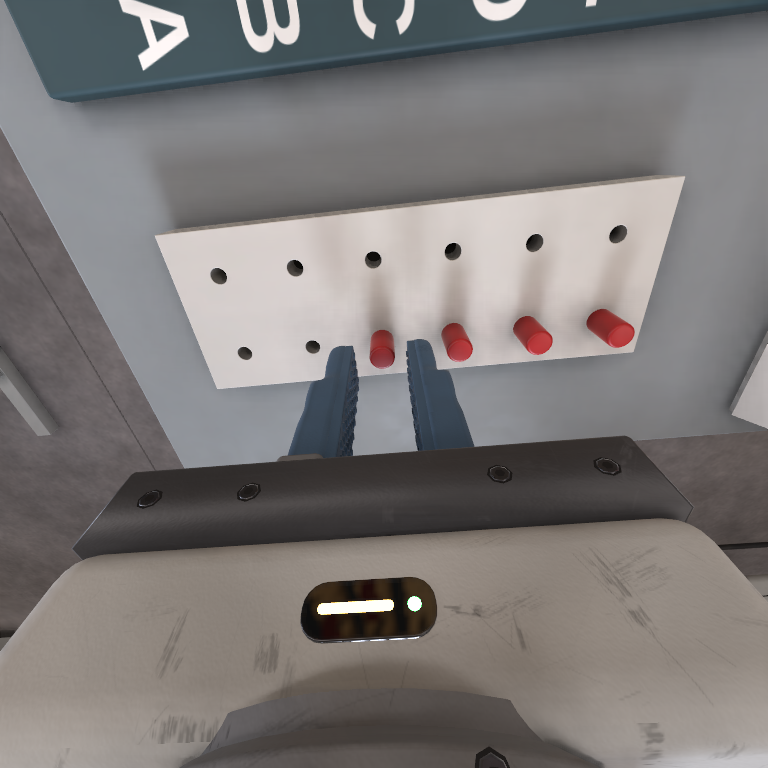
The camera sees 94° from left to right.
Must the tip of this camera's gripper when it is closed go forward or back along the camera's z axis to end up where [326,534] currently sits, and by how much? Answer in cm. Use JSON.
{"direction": "back", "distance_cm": 10.1}

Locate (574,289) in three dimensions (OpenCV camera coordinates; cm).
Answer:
(9.0, -4.5, 16.8)

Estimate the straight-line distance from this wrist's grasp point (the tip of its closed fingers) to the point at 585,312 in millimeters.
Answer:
103

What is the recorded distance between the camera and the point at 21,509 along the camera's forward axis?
1554 millimetres

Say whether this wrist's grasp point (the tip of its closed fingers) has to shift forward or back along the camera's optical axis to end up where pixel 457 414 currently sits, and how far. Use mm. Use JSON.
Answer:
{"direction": "back", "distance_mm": 56}

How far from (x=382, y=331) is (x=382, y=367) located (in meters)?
0.021

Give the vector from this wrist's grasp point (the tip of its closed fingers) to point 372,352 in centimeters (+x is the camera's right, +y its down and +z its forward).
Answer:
(-0.4, -0.4, 0.0)

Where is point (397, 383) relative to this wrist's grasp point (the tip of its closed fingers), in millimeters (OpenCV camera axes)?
(9, 10, 52)

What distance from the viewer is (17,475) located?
1.446 m

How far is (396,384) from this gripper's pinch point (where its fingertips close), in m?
0.054

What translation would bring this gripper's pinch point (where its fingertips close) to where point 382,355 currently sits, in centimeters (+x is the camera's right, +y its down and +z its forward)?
(0.0, -0.3, 0.0)

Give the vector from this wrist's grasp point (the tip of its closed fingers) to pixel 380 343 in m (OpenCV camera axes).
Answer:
(-0.001, -0.009, 0.001)

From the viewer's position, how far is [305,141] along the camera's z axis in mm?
152

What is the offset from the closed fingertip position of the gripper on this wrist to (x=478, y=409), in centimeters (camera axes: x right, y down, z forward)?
(6.1, 2.6, 6.3)

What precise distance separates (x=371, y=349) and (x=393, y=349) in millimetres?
10

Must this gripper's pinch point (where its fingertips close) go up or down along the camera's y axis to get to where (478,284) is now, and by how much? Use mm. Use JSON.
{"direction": "up", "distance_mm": 37}

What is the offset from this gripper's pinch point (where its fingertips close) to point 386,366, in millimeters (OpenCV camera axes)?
(2, 2, 3)

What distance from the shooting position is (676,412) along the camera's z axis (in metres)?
0.228

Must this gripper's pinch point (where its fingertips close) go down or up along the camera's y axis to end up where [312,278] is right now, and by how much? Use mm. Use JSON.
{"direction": "up", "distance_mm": 39}
